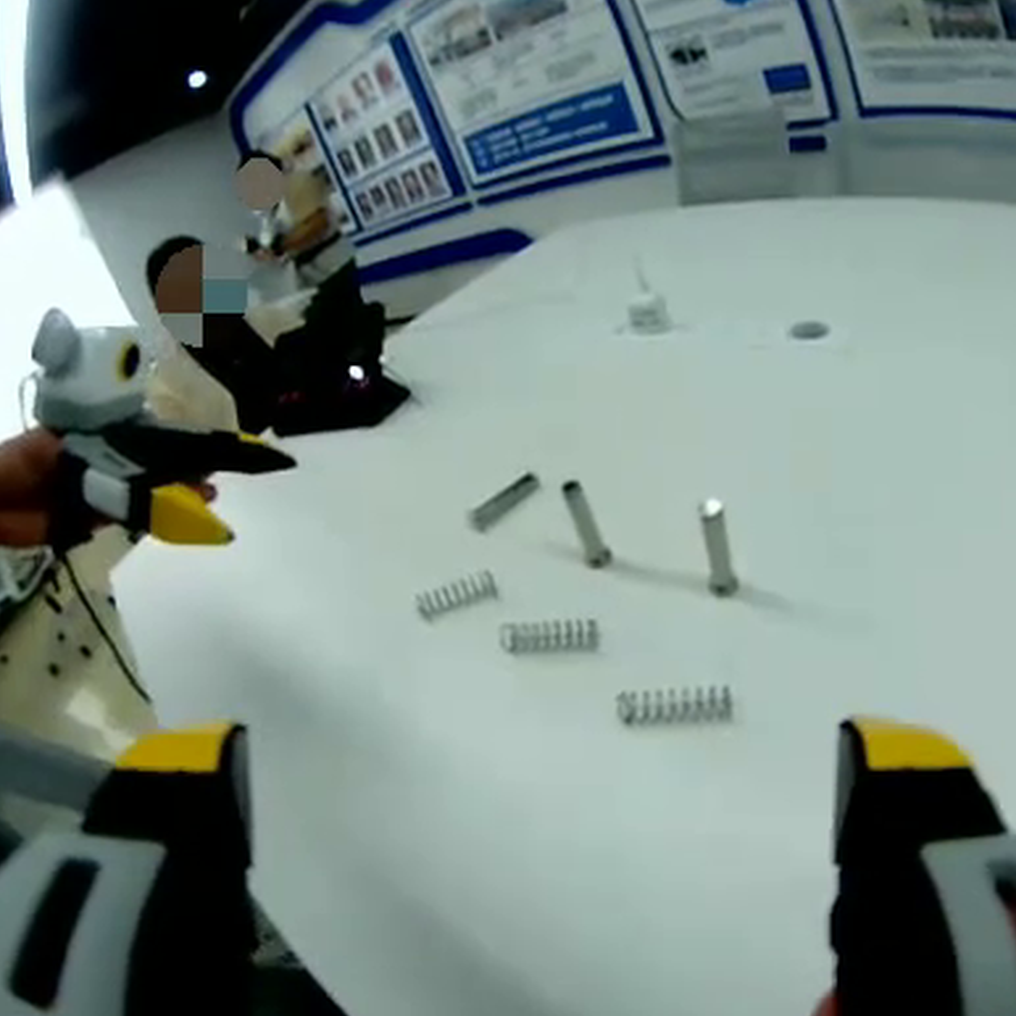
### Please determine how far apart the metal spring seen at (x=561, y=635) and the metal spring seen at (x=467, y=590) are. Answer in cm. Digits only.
8.3

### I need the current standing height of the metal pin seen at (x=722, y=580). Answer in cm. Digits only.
5.6

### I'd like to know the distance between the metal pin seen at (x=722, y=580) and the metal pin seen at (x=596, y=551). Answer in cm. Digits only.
7.9

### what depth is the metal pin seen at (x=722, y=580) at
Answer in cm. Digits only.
27.1

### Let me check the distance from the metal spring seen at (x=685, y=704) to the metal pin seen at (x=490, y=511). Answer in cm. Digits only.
20.7

